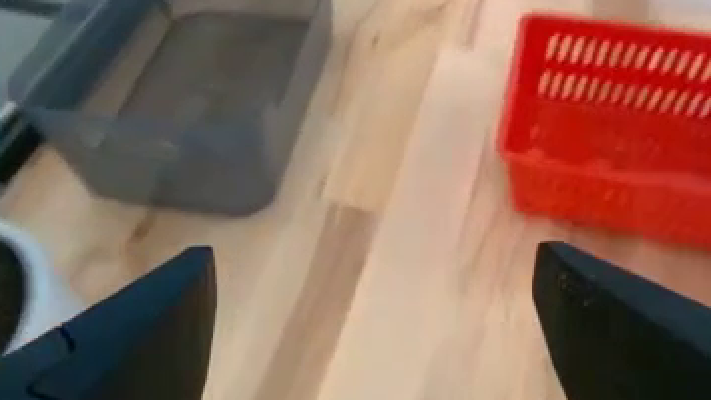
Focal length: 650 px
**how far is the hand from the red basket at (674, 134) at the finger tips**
0.322 m

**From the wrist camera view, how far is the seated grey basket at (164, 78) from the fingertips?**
0.361 m

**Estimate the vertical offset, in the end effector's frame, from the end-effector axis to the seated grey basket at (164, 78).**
down 0.041 m

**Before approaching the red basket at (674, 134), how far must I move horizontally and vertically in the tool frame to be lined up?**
right 0.193 m, then down 0.054 m

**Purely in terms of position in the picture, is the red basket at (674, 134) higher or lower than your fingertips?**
higher

